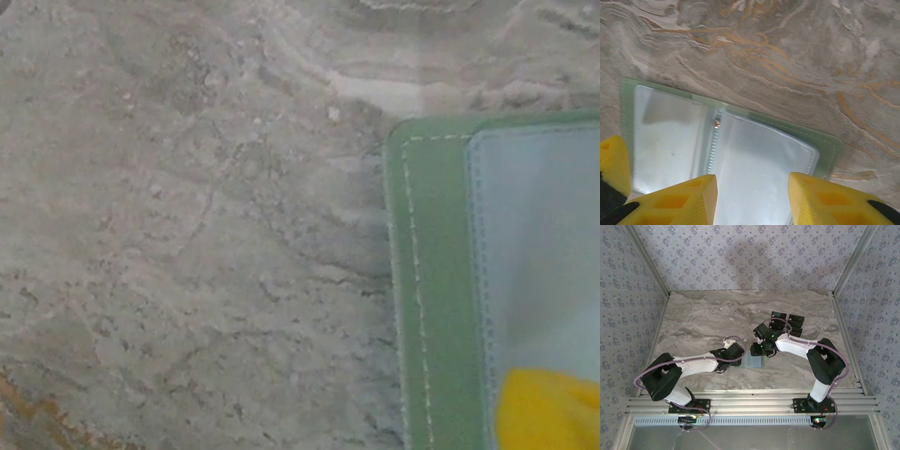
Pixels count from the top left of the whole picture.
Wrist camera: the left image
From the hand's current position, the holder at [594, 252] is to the right.
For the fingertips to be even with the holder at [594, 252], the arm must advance 2 centimetres.
